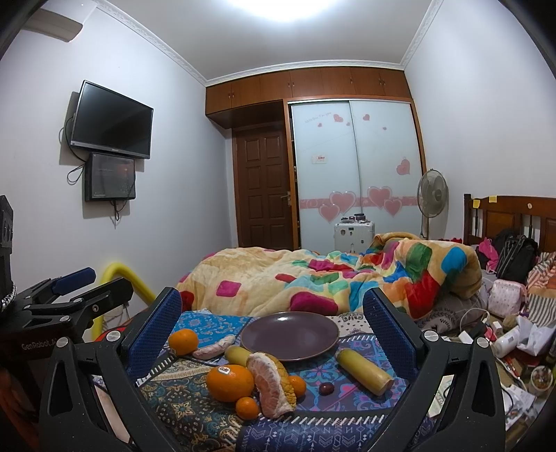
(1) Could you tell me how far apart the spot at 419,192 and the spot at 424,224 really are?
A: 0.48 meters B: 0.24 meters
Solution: A: 0.48 meters
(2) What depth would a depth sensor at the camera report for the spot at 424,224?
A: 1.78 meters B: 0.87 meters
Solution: A: 1.78 meters
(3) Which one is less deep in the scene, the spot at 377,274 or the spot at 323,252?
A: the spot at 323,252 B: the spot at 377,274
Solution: B: the spot at 377,274
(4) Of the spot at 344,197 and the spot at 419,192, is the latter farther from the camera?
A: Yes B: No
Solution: B: No
